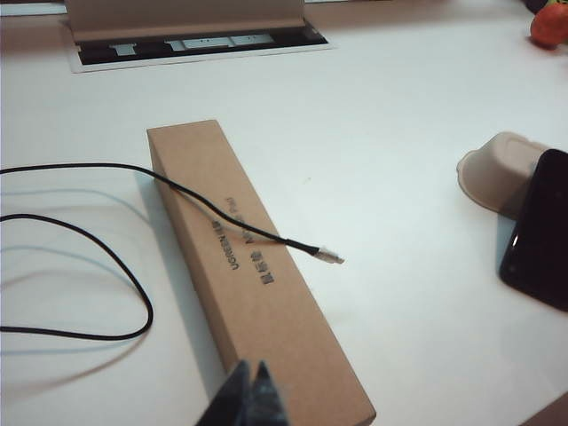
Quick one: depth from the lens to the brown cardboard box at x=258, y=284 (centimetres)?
~28.3 cm
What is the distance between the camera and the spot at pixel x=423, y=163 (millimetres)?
~512 mm
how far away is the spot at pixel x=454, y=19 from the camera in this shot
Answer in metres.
~0.838 m
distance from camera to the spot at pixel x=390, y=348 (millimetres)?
~341 mm
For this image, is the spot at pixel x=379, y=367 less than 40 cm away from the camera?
yes
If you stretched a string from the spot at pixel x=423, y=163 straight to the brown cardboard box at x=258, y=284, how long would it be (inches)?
~12.5 in
